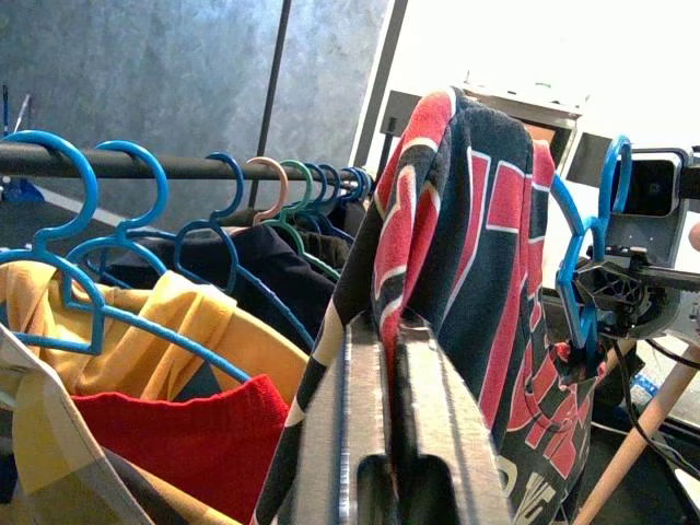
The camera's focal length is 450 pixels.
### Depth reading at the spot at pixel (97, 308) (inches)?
~9.7 inches.

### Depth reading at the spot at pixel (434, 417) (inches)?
~2.7 inches.

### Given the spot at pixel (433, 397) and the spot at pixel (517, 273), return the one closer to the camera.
The spot at pixel (433, 397).

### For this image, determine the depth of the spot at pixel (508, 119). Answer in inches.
~4.8 inches.

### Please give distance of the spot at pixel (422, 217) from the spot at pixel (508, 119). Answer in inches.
~1.8 inches.

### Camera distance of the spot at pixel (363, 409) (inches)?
~2.7 inches.

